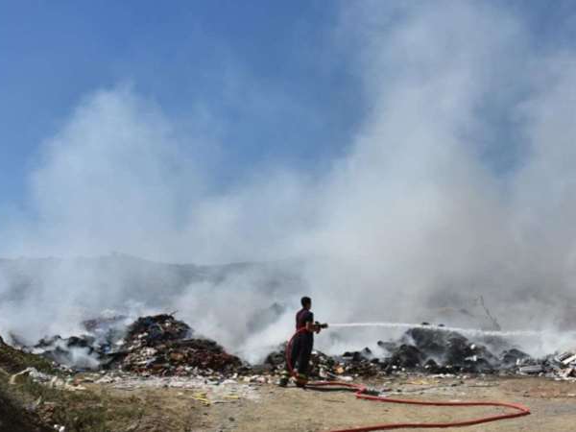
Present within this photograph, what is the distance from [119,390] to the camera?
10.3m

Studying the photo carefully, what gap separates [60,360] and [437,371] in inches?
339

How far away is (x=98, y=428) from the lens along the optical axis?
6848 millimetres

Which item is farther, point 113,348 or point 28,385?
point 113,348

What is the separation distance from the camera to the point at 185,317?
21.6 meters

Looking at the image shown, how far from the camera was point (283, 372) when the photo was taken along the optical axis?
1216 cm

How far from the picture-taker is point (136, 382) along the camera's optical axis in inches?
457

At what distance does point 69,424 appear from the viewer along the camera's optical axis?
678 centimetres

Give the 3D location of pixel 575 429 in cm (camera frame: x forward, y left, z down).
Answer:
(737, -350, 260)

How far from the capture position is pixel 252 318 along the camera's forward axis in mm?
20385

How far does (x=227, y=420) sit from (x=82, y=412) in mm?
1887

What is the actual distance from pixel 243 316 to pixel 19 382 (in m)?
13.3

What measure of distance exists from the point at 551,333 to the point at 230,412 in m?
11.4

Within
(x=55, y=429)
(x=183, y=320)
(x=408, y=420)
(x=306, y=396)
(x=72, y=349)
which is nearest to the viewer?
(x=55, y=429)

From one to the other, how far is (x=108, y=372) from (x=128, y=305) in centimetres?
1098

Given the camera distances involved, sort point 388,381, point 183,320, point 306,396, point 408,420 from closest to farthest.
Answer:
point 408,420 → point 306,396 → point 388,381 → point 183,320

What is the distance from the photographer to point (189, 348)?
14565 mm

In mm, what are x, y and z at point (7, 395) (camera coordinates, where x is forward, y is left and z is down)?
(6568, 2938, 1878)

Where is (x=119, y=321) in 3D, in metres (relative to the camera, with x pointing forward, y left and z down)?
(18.07, 4.88, 3.06)

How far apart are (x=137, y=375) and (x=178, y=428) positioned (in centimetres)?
556

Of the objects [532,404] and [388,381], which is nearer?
[532,404]

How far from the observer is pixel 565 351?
1457cm

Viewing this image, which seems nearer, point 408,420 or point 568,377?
point 408,420
